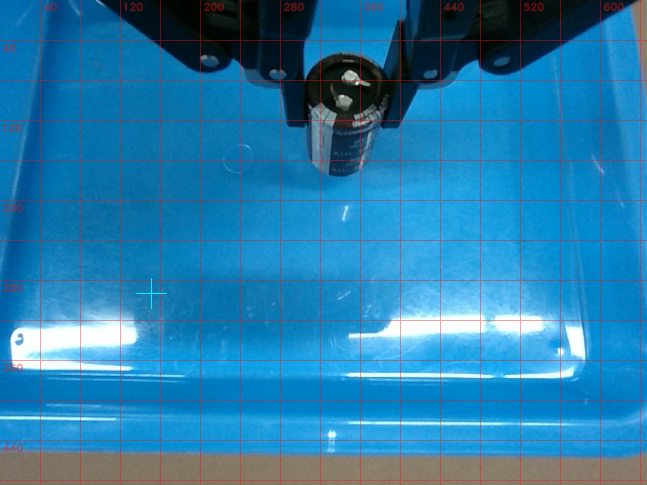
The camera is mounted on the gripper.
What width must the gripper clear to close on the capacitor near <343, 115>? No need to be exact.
about 1 in
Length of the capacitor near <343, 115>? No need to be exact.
about 2 in
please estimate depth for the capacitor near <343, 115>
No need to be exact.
about 5 in
